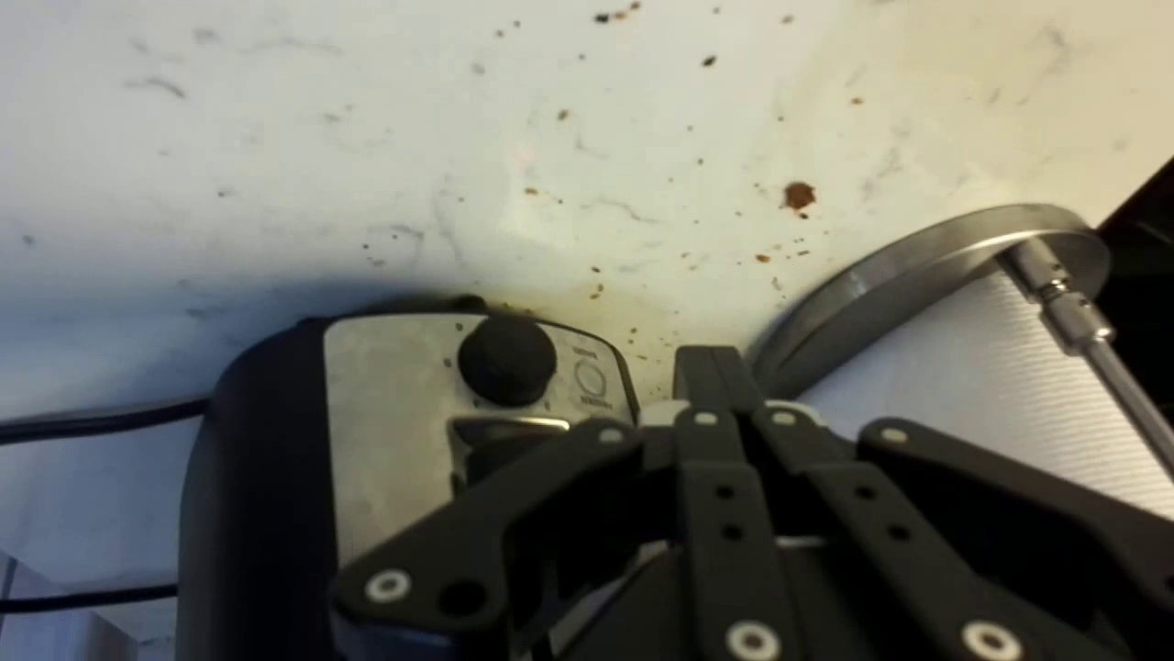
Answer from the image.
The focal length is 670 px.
**Question:** How far is the metal stand @ (917, 265) from the round black knob @ (507, 359)? Answer in a sentence.
**Answer:** A straight line from the metal stand to the round black knob would be 17.4 centimeters long.

**Question:** How wide is the round black knob where the fingers would close on it? Answer in a sentence.
**Answer:** The span of the round black knob from edge to edge is 2.8 centimeters.

**Question:** Which of the two, the metal stand or the round black knob, is further from the camera? Answer in a sentence.
**Answer:** Of the metal stand and the round black knob, the one farther from the camera is the metal stand.

